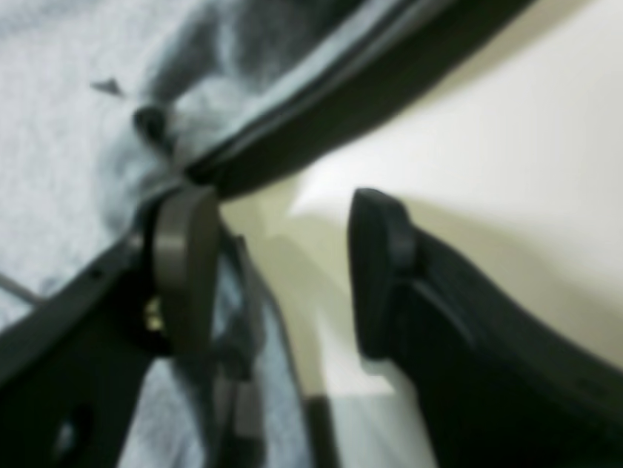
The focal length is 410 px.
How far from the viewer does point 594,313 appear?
10.0cm

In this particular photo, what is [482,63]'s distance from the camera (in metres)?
0.099

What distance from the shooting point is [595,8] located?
0.091 metres

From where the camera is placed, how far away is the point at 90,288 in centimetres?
7.4

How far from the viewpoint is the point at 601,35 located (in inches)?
3.57

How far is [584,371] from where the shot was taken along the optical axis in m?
0.057

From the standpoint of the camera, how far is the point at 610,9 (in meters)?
0.089

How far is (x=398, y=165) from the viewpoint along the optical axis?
10.9 cm

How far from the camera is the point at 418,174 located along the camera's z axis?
108mm
